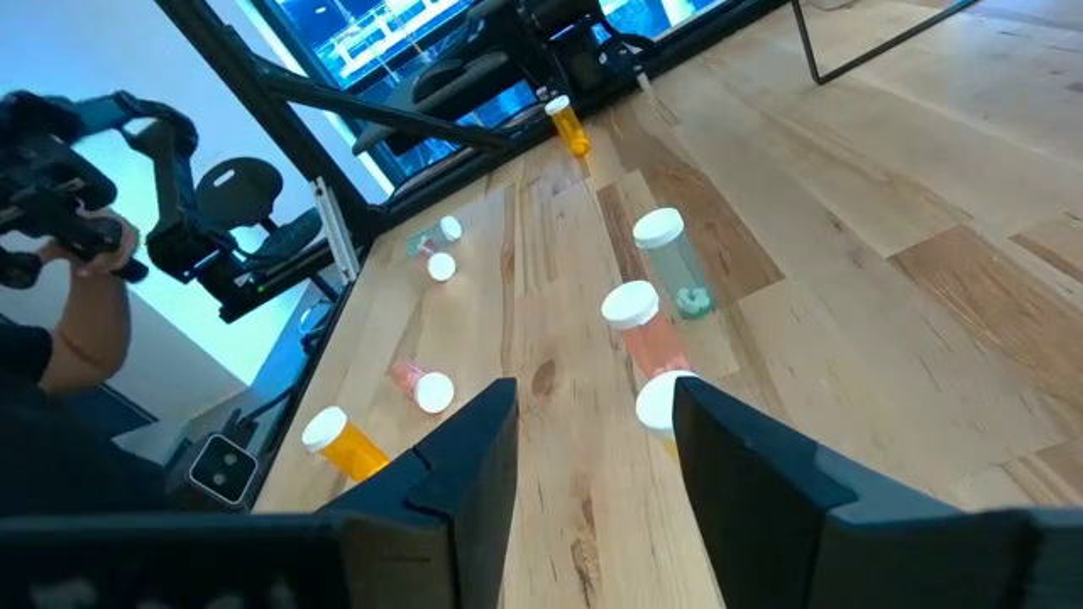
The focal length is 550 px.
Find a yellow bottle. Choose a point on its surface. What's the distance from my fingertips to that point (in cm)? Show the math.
Where the fingertips would meet: pixel (606, 398), depth ≈ 10.9 cm
Yellow bottle: pixel (559, 109), depth ≈ 57.5 cm
Forward = object depth − fingertip depth = 57.5 − 10.9 = 46.6 cm
Right of the fingertips ≈ -0.4 cm
Down from the fingertips ≈ -22.4 cm
Distance = √(forward² + right² + down²) = √(46.6² + (-0.4)² + (-22.4)²) = 51.7 cm
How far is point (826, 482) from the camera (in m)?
0.064
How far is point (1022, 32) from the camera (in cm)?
35.2
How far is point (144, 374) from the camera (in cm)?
210.0
